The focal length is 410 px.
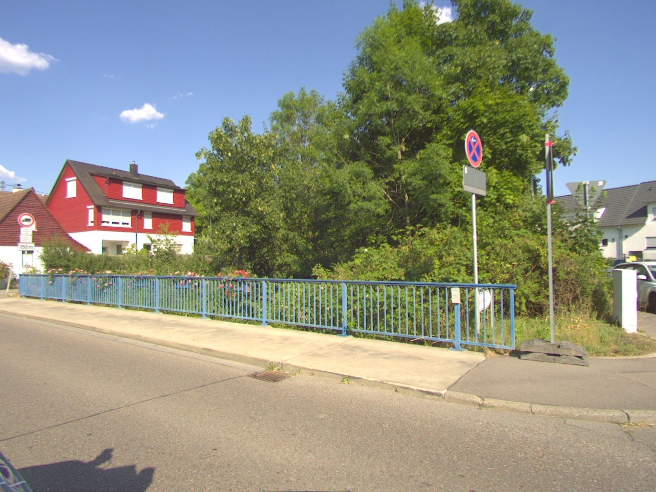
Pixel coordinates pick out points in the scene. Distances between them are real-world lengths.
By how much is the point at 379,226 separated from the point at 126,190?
2949 cm

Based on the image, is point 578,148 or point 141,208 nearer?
point 578,148

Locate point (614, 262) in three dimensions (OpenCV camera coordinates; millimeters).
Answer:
(6294, 350, 9331)

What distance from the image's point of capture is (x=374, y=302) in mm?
7594

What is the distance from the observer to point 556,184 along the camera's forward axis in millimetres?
5629

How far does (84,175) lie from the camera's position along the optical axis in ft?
115

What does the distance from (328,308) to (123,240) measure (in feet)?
105

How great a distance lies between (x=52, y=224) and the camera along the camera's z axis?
30.5 m

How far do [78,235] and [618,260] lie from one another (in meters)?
37.9

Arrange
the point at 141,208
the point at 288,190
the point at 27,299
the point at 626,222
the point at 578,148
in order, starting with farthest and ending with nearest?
the point at 626,222 → the point at 141,208 → the point at 288,190 → the point at 27,299 → the point at 578,148

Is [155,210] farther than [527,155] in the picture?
Yes

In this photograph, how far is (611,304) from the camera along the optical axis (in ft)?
27.9

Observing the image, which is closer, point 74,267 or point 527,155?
point 527,155

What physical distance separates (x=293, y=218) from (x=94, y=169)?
25.8m

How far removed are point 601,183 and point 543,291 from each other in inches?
136

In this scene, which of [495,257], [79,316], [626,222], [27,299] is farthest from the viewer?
[626,222]

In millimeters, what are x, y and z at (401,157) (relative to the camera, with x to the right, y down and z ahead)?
(2575, -3055, 14633)

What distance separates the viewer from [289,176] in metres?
22.0

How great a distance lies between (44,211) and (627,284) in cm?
3515

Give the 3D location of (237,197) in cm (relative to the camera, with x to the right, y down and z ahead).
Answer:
(-388, -202, 1719)

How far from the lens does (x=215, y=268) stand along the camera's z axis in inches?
819

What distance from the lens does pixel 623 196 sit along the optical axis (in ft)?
165

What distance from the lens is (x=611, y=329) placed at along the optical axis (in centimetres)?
673
